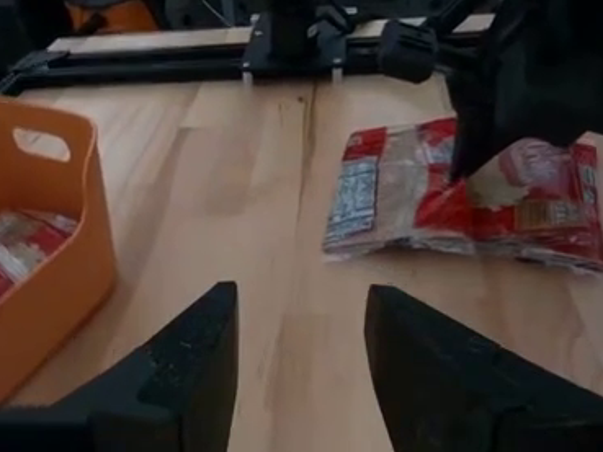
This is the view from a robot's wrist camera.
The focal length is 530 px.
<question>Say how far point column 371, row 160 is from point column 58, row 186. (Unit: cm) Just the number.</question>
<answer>25.7</answer>
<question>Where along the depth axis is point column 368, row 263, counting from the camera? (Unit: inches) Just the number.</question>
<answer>15.3</answer>
